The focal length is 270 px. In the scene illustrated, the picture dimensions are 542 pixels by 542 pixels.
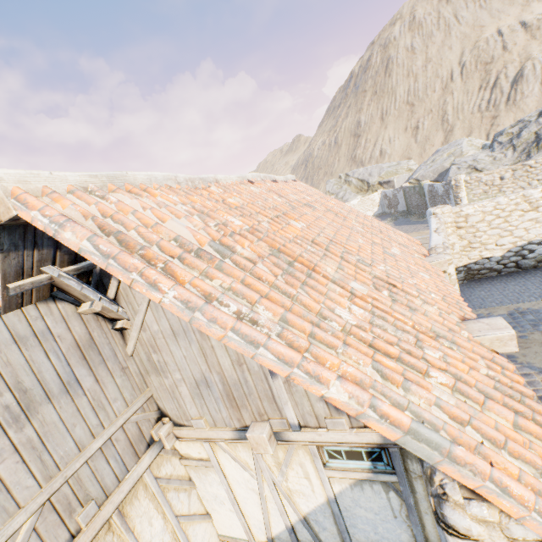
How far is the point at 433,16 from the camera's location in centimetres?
6694

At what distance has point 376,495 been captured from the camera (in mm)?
2785

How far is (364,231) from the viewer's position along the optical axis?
5.78m

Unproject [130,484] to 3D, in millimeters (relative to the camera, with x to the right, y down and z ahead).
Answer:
(-1472, 2245, 2846)

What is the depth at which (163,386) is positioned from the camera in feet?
10.6

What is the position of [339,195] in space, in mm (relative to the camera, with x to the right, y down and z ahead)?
(10731, -11930, 42656)

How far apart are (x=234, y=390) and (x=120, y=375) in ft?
4.37

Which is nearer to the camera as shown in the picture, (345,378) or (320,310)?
(345,378)

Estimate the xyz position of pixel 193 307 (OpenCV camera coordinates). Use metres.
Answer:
(-0.45, 0.21, 1.58)

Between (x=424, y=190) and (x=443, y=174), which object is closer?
(x=424, y=190)

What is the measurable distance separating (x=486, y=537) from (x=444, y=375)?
0.88 m

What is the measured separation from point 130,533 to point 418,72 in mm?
84064

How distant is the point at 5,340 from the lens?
7.42ft

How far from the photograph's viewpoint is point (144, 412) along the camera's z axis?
10.5 feet

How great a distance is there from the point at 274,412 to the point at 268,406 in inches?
3.7

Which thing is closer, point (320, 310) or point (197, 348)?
point (320, 310)

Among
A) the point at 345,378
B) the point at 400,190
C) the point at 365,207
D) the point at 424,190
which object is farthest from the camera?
the point at 365,207

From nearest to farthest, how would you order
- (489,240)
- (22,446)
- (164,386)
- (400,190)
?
(22,446), (164,386), (489,240), (400,190)

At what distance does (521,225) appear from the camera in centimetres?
995

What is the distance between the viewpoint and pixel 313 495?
3092mm

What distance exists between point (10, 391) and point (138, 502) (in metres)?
1.98

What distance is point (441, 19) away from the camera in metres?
64.6

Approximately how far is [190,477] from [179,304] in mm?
3543
